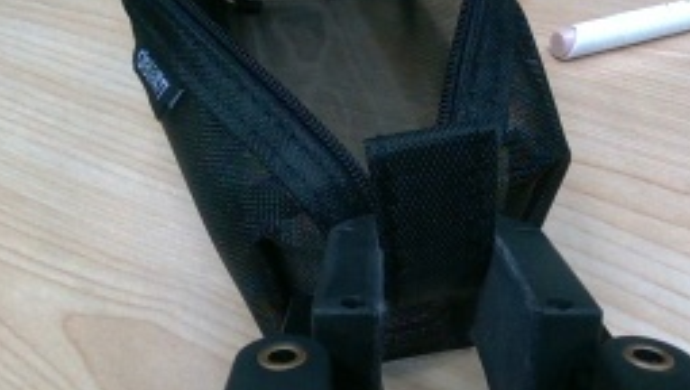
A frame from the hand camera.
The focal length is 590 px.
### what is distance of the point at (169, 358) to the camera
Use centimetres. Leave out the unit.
15.2

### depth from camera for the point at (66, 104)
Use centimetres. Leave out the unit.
23.2

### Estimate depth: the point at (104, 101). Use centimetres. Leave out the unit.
23.2

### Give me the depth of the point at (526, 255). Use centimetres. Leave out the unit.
8.6

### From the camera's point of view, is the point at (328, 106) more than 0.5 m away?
No

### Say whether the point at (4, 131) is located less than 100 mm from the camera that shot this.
No

